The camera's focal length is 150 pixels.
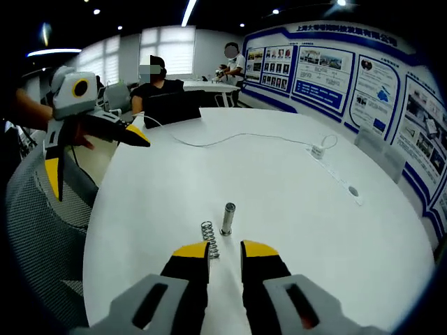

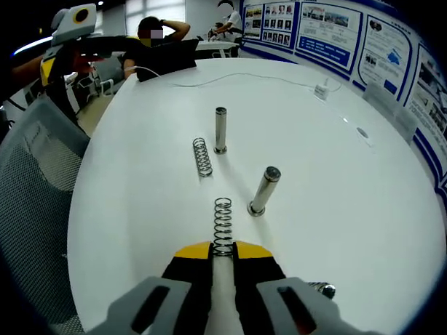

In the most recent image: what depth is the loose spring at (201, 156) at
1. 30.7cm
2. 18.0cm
2
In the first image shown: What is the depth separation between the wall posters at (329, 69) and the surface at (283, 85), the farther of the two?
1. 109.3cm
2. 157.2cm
1
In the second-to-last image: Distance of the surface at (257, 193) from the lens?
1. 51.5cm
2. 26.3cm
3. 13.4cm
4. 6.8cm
2
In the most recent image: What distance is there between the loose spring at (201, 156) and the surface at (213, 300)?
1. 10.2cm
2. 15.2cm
2
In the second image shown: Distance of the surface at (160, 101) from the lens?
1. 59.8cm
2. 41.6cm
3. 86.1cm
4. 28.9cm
4
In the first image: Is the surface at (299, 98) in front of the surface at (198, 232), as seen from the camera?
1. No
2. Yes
1
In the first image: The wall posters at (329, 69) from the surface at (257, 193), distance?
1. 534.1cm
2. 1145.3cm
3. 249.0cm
3
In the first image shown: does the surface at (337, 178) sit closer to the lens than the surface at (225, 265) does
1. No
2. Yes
1
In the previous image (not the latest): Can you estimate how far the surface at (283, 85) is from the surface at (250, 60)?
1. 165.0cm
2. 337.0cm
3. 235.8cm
1
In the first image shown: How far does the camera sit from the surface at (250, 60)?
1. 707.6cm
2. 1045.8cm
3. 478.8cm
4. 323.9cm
4
